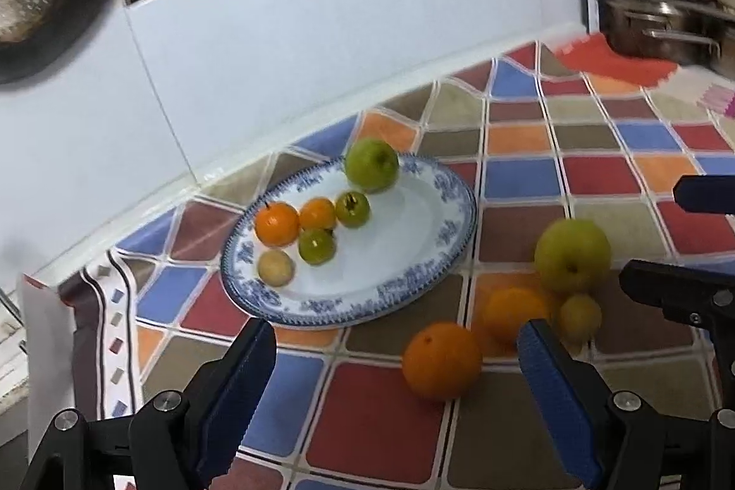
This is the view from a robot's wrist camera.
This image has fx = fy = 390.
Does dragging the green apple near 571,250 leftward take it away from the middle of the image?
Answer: no
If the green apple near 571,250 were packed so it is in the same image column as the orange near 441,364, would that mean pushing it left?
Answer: yes
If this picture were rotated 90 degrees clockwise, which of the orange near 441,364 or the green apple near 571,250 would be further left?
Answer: the orange
